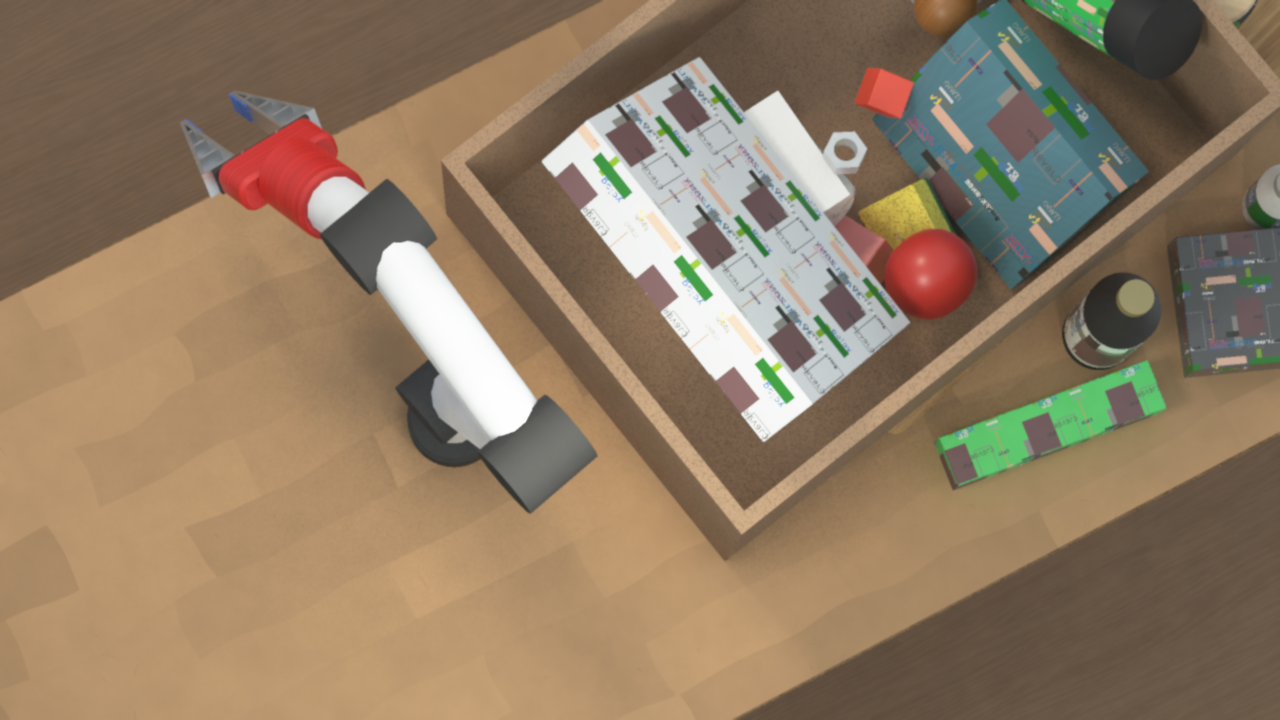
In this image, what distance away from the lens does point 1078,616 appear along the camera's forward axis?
3.552 metres

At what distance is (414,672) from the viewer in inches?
114.55

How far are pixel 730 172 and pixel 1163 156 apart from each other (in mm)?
472

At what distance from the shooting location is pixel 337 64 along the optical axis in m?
3.620

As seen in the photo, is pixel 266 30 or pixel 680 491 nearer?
pixel 680 491

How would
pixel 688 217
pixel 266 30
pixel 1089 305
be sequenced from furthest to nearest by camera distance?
pixel 266 30 → pixel 1089 305 → pixel 688 217

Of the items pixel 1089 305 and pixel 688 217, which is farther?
pixel 1089 305

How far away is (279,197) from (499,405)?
0.277 metres

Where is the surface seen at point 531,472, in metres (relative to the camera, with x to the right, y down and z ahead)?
(-0.082, 0.085, 2.512)

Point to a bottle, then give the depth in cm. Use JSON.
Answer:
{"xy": [1111, 321], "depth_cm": 282.7}

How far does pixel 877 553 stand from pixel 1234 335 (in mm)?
373

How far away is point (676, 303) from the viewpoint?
2670 millimetres

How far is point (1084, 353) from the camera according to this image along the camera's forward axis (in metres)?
2.930

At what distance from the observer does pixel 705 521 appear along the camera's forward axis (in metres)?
2.861

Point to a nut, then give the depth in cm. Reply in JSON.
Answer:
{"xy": [849, 141], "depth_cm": 283.4}

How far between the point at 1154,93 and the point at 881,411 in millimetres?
480

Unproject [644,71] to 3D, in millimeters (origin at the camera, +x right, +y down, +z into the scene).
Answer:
(4, -258, 2962)

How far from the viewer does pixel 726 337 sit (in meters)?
2.659

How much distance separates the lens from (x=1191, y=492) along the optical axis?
11.740ft
